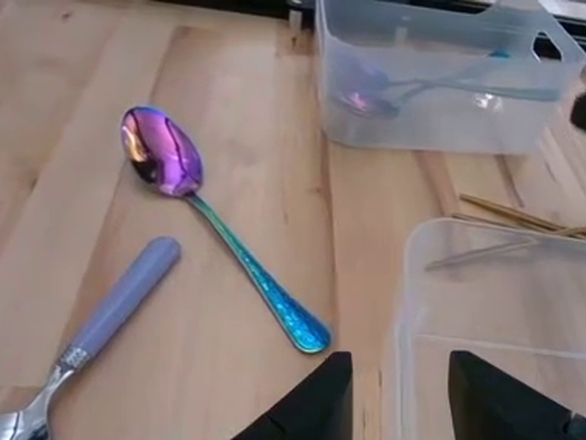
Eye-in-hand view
How far are the fingers' ends from the iridescent spoon at pixel column 162, row 153?
Options: 26 centimetres | 14 centimetres
-> 26 centimetres
how far in front of the tool tip is the lavender handle at pixel column 157, row 257, along the approach
Options: 17 centimetres | 12 centimetres
-> 17 centimetres
What lateral offset do the fingertips have to make up to be aligned with the lavender handle at pixel column 157, row 257?
Options: left 12 centimetres | right 12 centimetres
-> left 12 centimetres
What's the approach-axis offset to the teal handle at pixel column 306, row 331 from the fingertips?
Options: 4 centimetres | 8 centimetres | 15 centimetres
-> 15 centimetres
